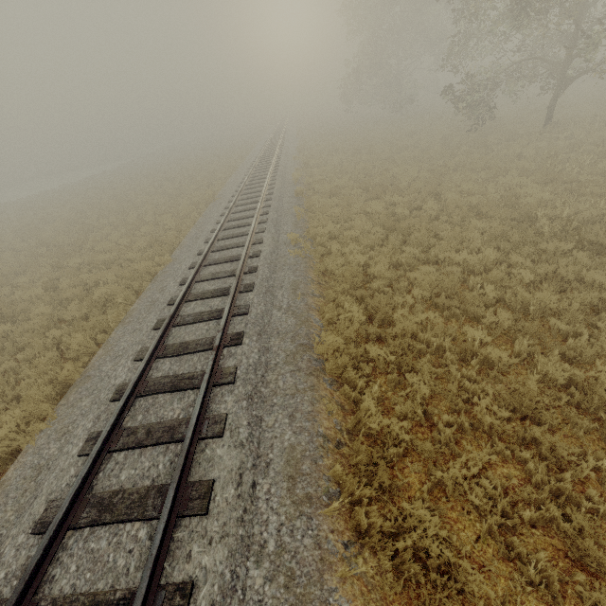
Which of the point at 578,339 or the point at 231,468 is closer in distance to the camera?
the point at 231,468

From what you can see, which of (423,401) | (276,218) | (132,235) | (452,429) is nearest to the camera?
(452,429)

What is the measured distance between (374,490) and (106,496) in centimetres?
382

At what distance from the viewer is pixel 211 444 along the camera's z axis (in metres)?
4.76

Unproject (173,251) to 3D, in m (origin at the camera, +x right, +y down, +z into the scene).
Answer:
(-5.70, -2.28, 13.37)

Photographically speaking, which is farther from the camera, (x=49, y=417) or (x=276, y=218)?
(x=276, y=218)

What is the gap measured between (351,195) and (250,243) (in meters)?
6.54

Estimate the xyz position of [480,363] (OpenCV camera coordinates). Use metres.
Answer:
(3.38, 1.15, 5.77)

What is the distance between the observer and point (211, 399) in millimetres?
5516

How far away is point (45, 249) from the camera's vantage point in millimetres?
16562

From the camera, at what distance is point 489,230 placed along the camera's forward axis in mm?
9578

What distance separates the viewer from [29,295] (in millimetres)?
11820

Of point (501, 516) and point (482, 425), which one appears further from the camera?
point (482, 425)

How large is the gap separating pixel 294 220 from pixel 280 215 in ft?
3.51

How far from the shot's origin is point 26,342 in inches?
361

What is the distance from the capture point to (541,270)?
22.9 ft

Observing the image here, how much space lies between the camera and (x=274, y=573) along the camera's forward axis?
346 cm

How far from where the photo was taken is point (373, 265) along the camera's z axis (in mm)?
8820

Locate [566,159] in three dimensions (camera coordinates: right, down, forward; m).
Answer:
(11.84, -6.44, 13.61)

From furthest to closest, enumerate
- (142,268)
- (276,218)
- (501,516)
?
(276,218) → (142,268) → (501,516)
